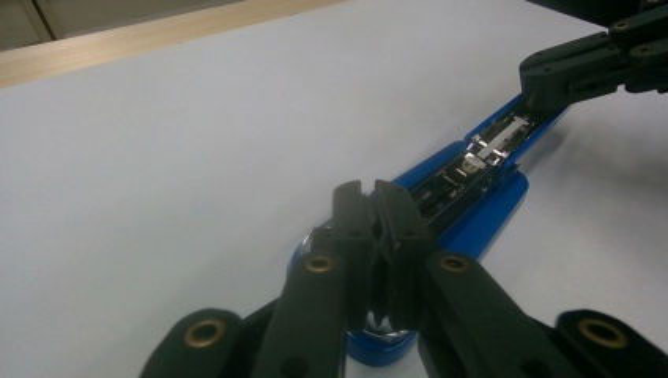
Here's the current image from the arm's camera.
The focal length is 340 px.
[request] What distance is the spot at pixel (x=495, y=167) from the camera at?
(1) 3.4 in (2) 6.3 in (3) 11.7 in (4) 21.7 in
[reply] 2
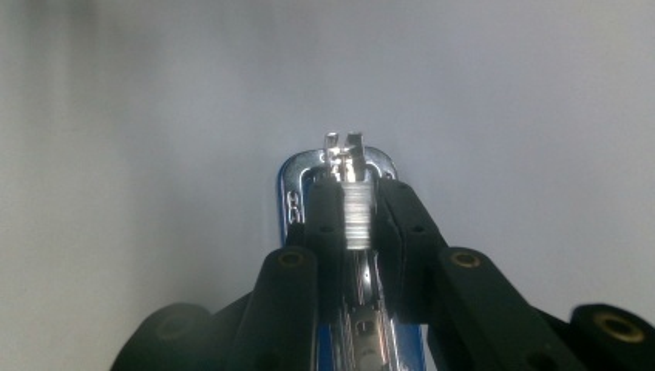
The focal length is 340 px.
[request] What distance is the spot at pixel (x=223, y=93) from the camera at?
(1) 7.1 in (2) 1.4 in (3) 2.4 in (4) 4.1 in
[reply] 1
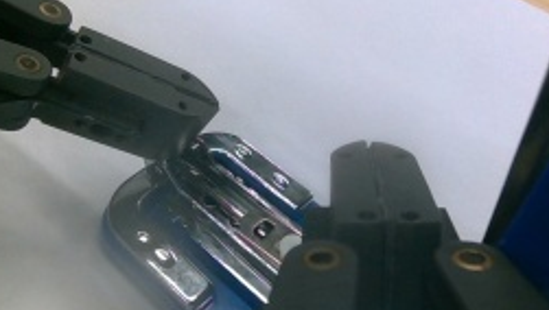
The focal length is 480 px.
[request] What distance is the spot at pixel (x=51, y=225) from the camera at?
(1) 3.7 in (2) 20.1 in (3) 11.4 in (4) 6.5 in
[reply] 4
